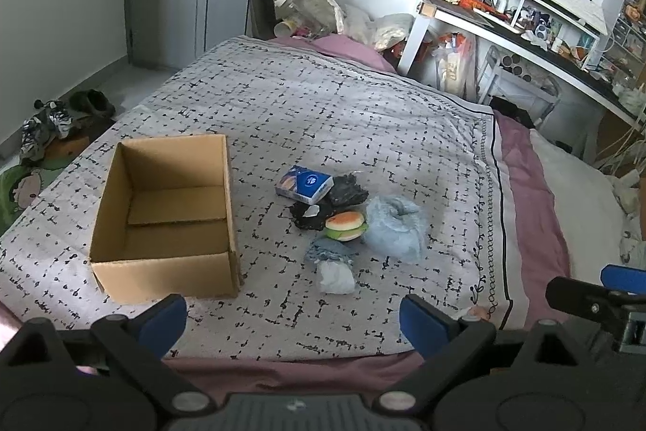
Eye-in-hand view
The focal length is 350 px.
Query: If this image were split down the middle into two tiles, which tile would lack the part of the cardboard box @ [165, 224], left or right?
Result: right
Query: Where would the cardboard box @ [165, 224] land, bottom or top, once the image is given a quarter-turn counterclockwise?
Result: bottom
